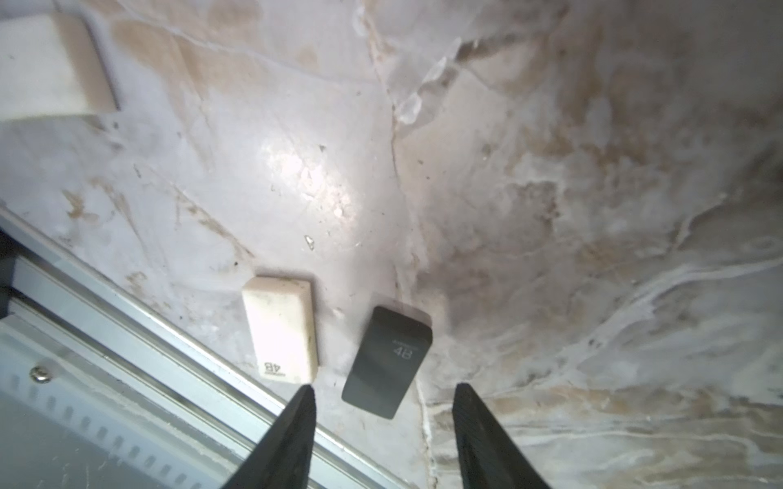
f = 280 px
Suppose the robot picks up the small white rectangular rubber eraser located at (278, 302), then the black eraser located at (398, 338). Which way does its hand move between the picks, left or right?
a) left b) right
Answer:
b
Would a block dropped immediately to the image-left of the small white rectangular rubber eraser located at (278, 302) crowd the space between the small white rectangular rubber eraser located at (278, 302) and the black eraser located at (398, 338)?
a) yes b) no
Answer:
b
